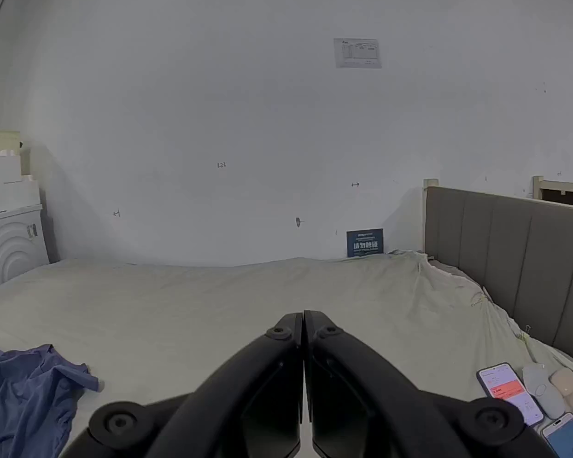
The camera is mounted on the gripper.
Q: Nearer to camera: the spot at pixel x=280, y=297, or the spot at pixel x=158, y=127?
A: the spot at pixel x=280, y=297
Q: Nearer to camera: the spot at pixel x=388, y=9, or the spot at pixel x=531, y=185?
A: the spot at pixel x=388, y=9
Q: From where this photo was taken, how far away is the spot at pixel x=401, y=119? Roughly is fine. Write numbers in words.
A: forty-two inches
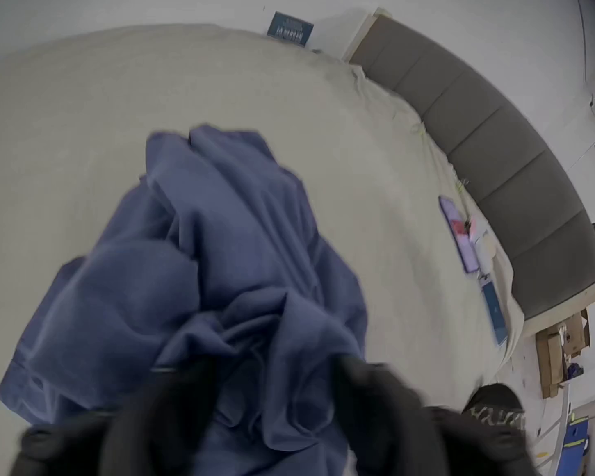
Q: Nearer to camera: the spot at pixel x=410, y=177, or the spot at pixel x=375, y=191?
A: the spot at pixel x=375, y=191
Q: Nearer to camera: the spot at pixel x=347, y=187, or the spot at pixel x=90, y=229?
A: the spot at pixel x=90, y=229
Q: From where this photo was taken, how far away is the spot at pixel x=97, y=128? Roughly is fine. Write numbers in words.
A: seven inches
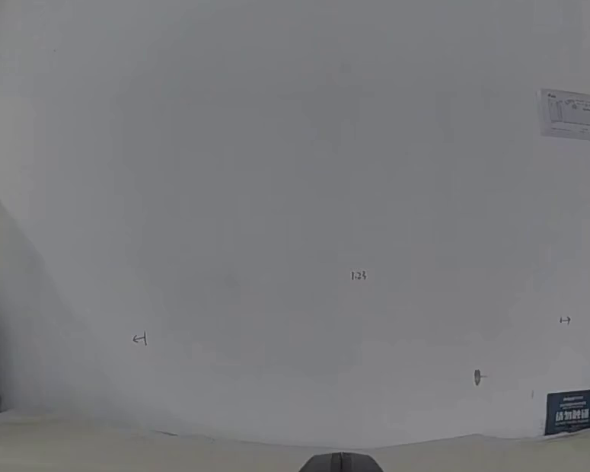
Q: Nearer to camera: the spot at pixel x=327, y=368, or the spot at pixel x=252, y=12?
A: the spot at pixel x=327, y=368
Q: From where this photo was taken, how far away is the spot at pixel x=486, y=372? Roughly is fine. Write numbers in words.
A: forty-two inches
